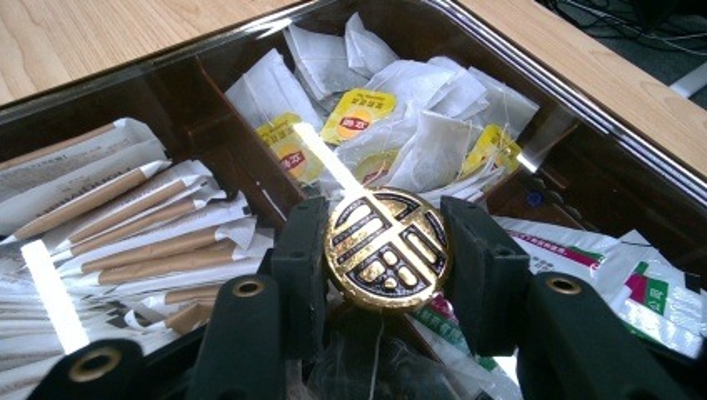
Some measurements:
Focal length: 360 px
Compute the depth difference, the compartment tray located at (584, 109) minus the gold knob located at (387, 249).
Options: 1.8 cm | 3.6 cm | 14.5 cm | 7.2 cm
7.2 cm

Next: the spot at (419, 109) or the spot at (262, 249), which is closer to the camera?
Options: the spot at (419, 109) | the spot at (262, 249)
the spot at (262, 249)

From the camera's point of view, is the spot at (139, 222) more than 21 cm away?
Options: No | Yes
No

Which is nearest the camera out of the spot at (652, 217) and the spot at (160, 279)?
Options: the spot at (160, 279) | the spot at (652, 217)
the spot at (160, 279)

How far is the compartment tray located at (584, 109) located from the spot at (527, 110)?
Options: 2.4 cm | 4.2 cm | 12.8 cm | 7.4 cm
2.4 cm

